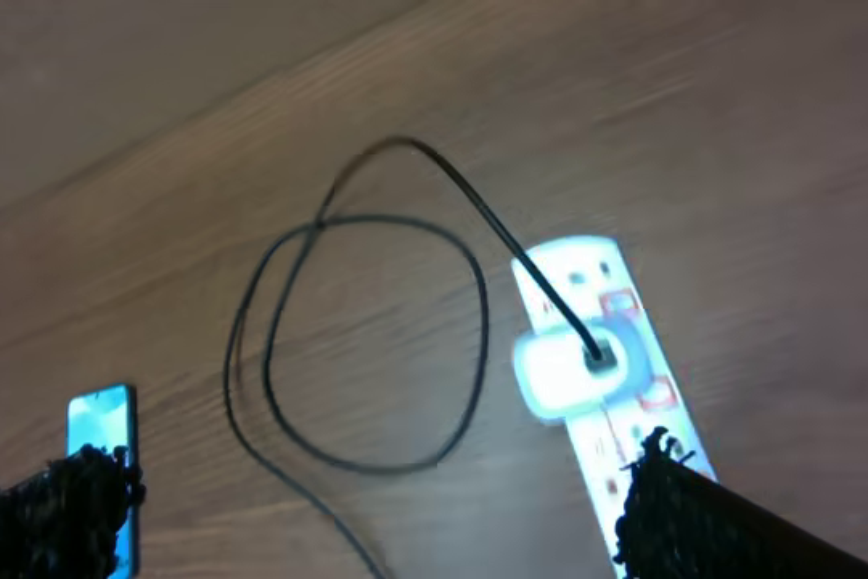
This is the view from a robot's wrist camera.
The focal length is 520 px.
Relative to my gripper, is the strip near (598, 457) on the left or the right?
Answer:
right
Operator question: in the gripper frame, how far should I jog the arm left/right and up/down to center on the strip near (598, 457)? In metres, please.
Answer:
right: 0.122 and down: 0.138
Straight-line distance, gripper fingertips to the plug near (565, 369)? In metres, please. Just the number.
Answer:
0.211
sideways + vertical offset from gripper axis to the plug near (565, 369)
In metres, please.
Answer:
right: 0.098 and down: 0.086
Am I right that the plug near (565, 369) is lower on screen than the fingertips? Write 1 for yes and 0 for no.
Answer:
0
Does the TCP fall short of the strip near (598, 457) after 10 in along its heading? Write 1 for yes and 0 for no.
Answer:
0
